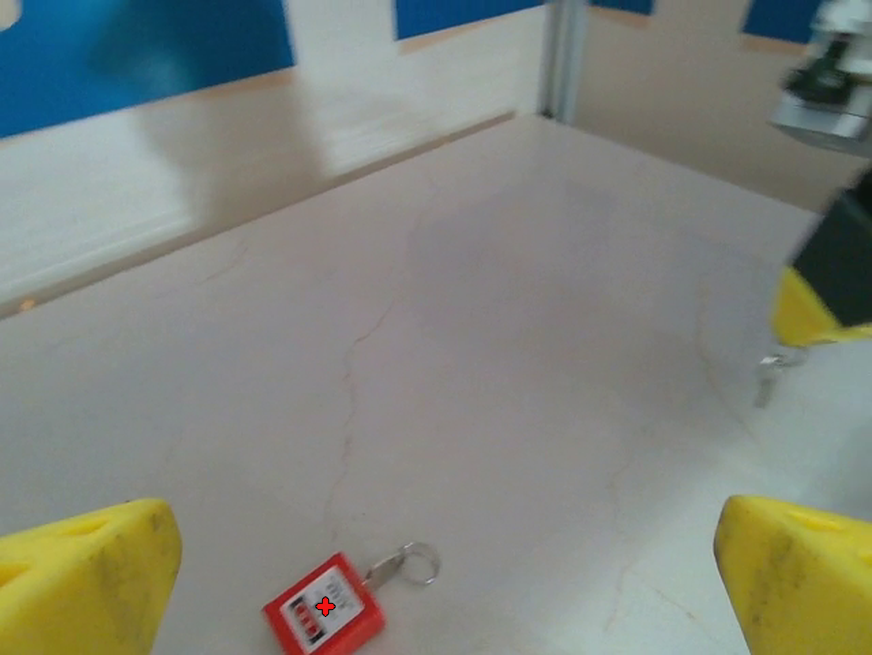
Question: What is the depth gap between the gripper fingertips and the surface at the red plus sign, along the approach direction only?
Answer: 101 mm

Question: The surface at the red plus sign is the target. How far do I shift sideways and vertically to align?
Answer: 55 mm to the left, 157 mm down

